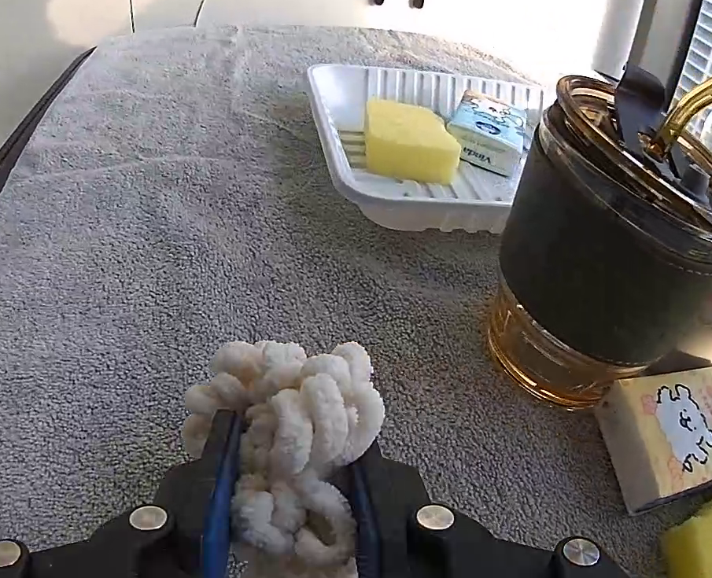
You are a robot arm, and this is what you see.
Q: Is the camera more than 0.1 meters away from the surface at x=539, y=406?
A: Yes.
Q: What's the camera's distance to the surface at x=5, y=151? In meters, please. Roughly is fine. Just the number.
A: 0.29
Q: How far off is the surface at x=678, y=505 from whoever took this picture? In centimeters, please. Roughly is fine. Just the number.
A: 16
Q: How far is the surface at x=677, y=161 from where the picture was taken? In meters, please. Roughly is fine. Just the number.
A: 0.14
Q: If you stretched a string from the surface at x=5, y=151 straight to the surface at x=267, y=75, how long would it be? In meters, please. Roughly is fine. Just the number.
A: 0.23
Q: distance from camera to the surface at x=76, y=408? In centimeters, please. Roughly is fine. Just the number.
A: 16
